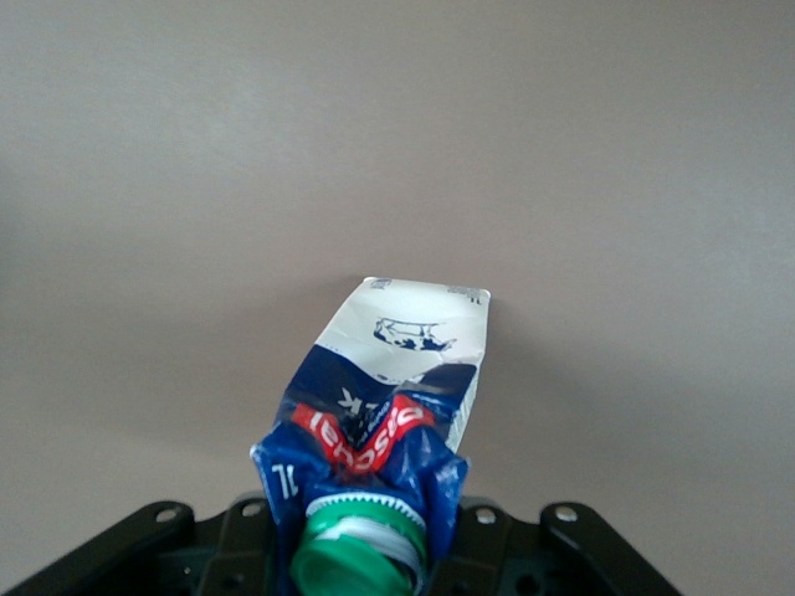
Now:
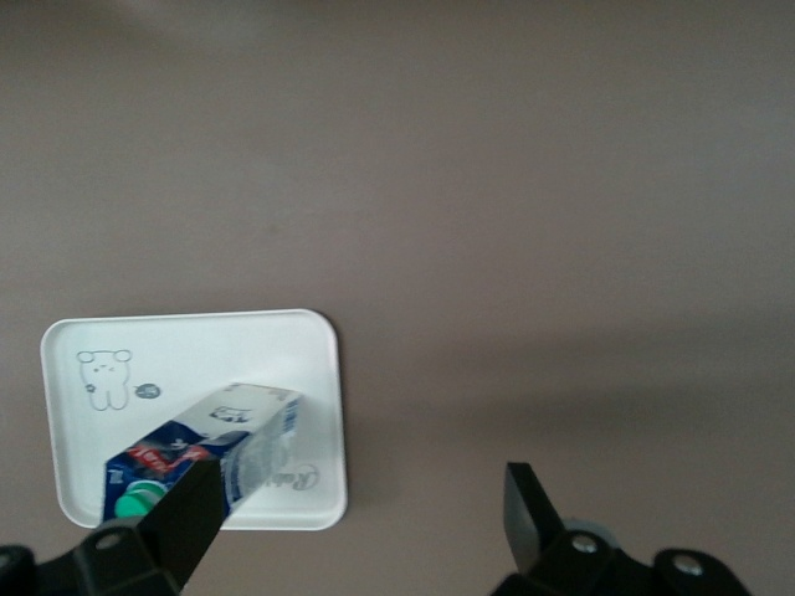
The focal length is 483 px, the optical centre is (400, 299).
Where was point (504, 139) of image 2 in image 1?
out of view
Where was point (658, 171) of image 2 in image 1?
[447, 123]
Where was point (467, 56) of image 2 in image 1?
out of view
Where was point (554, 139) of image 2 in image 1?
[324, 21]
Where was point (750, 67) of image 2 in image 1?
[611, 26]
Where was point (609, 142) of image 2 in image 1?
[396, 54]
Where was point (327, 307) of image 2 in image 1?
out of view
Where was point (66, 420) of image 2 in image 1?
out of view
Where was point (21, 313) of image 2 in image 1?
out of view
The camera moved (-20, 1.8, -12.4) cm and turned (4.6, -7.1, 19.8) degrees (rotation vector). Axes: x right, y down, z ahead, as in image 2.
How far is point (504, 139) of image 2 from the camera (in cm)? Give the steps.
In image 1: out of view, so can't triangulate
Depth by eye ≈ 43.7 cm
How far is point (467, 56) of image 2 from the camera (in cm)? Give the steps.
In image 1: out of view, so can't triangulate
Depth by eye ≈ 43.5 cm
